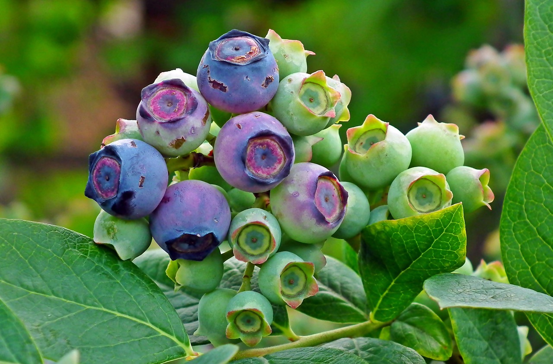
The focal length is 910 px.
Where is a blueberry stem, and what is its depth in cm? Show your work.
Position in the image: (316, 338)
Endpoints: (232, 358), (390, 322)
Apparent size = sqrt((390 - 232)^2 + (358 - 322)^2) = 162 px
True size ≈ 3.3 cm
Depth = focal length * true size / apparent size = 910 * 3.3 / 162 = 18.5 cm
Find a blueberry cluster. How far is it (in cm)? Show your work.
Position in the image: (262, 176)
Endpoints: (85, 193), (486, 170)
Apparent size = sqrt((486 - 85)^2 + (193 - 170)^2) = 402 px
True size ≈ 7.3 cm
Depth = focal length * true size / apparent size = 910 * 7.3 / 402 = 16.5 cm
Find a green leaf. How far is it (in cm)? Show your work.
Position in the image: (408, 257)
Endpoints: (367, 293), (462, 211)
Apparent size = sqrt((462 - 367)^2 + (293 - 211)^2) = 125 px
True size ≈ 2.3 cm
Depth = focal length * true size / apparent size = 910 * 2.3 / 125 = 16.7 cm
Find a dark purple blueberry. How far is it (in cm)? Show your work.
Position in the image: (238, 72)
Endpoints: (231, 112), (245, 33)
Apparent size = sqrt((245 - 231)^2 + (112 - 33)^2) = 80 px
True size ≈ 1.5 cm
Depth = focal length * true size / apparent size = 910 * 1.5 / 80 = 17.1 cm
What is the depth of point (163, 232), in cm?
16.3
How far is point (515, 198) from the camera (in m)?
0.180
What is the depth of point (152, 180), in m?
0.161
